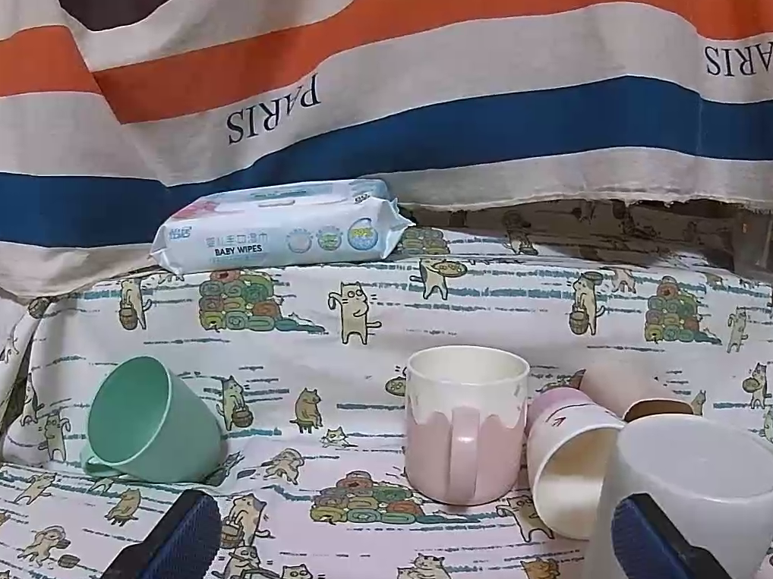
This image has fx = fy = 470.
<question>For this image, determine the depth of the green cup @ (134,416).</question>
<answer>It's roughly 33.1 centimetres from the lens.</answer>
<question>gripper aperture needed for the pink mug @ (468,395)?</question>
<answer>Approximately 7.6 centimetres.</answer>
<question>Depth estimate for the pink mug @ (468,395), please.</question>
<answer>About 27.6 centimetres.</answer>
<question>What is the distance between the camera and the white cup @ (720,481)?</question>
<answer>Maybe 12.8 centimetres.</answer>
